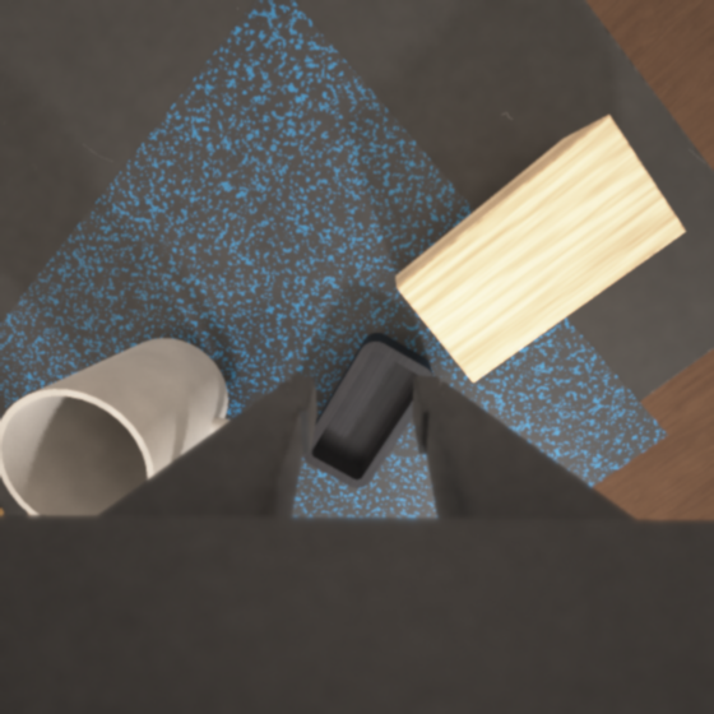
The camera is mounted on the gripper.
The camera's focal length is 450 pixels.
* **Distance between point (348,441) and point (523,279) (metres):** 0.15
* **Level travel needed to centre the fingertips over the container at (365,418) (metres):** 0.06
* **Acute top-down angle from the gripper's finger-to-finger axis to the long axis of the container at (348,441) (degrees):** 60
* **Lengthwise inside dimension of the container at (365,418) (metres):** 0.08
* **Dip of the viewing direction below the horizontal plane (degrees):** 74
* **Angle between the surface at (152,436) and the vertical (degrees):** 0
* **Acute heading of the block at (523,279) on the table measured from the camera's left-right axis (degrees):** 40
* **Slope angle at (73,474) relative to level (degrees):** 90
